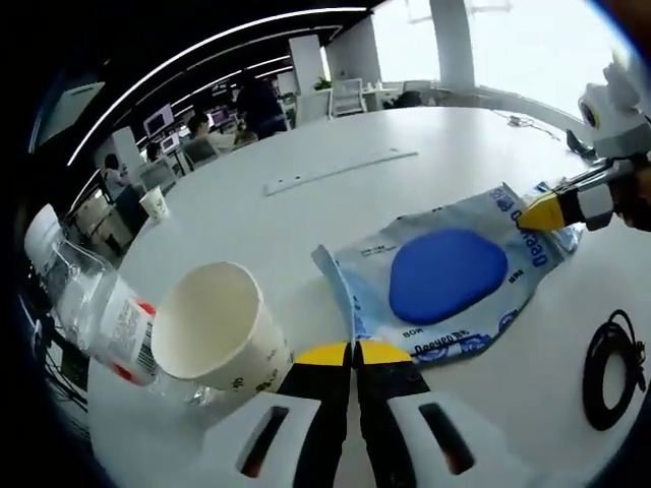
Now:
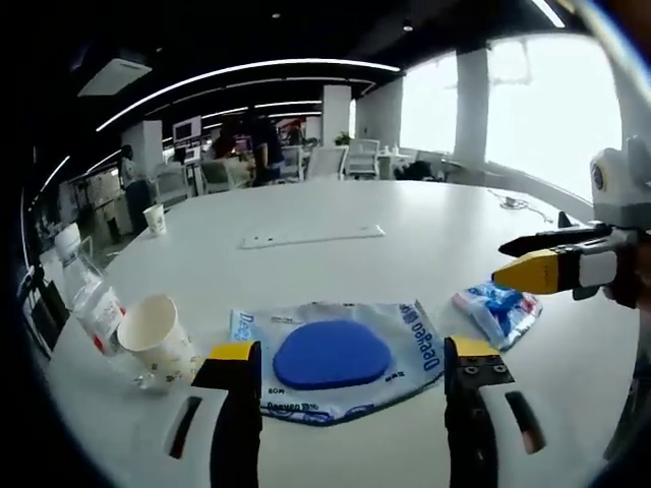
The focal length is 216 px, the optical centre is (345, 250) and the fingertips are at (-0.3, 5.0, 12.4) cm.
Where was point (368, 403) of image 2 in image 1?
[512, 309]
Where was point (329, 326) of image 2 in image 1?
[427, 241]
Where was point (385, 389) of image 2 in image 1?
[518, 290]
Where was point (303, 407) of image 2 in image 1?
[455, 336]
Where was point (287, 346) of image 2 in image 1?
[396, 277]
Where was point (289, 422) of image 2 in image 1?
[447, 363]
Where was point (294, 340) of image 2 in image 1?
[399, 268]
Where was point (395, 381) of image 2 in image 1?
[521, 280]
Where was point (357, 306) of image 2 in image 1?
[447, 208]
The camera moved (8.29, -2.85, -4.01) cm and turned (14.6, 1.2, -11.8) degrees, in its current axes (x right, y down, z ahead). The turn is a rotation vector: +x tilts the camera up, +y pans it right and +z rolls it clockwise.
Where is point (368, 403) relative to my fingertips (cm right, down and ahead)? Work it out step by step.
Match in image 1: (512, 309)
Lens distortion: too large to triangulate
Depth ≈ 14.6 cm
Right of the camera ≈ 1.9 cm
Down from the camera ≈ 12.7 cm
From the fingertips = (right, down, depth) − fingertips = (1.9, 12.7, 14.6) − (-0.3, 5.0, 12.4) = (2.2, 7.7, 2.2) cm
Between the fingers? no
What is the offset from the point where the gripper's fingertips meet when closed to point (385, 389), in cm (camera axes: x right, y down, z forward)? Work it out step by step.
Match in image 1: (518, 290)
Lens distortion: too large to triangulate
Depth ≈ 15.6 cm
Right of the camera ≈ 3.4 cm
Down from the camera ≈ 12.1 cm
From the fingertips = (right, down, depth) − fingertips = (3.4, 12.1, 15.6) − (-0.3, 5.0, 12.4) = (3.7, 7.1, 3.2) cm
Between the fingers? no
